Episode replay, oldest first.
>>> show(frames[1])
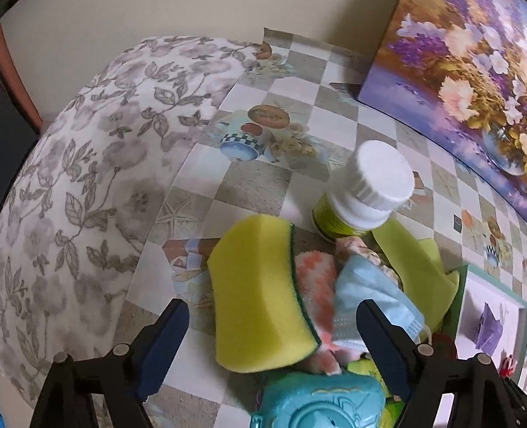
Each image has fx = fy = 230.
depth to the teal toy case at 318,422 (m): 0.087
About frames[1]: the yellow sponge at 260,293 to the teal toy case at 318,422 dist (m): 0.084
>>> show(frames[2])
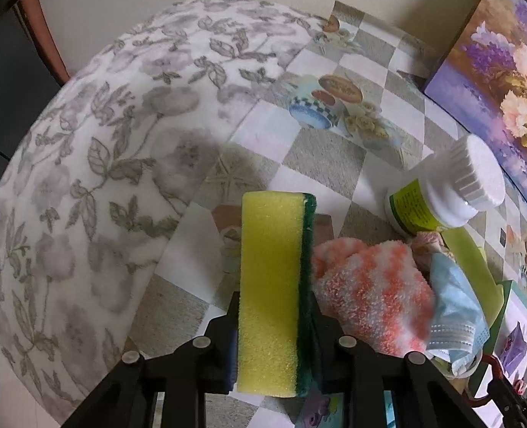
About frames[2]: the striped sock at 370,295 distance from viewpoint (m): 0.112
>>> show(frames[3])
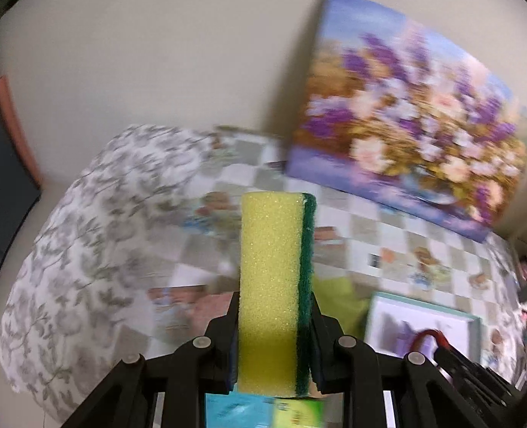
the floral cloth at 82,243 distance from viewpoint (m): 0.336
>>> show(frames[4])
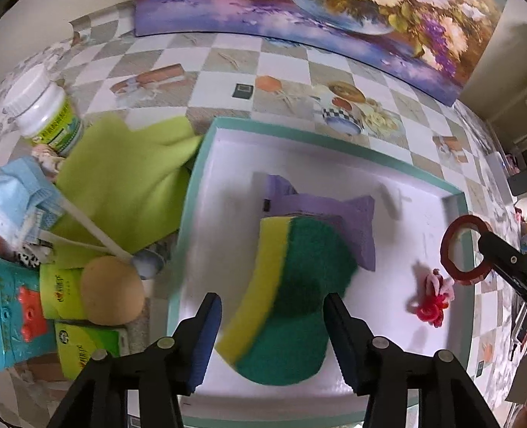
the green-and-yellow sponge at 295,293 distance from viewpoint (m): 0.119
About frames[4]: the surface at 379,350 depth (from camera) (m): 0.064
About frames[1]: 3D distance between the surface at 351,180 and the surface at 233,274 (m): 0.100
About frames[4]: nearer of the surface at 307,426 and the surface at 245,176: surface at 307,426
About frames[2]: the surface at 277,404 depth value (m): 0.133
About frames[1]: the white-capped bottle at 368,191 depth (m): 0.137
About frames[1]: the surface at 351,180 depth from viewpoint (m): 0.147
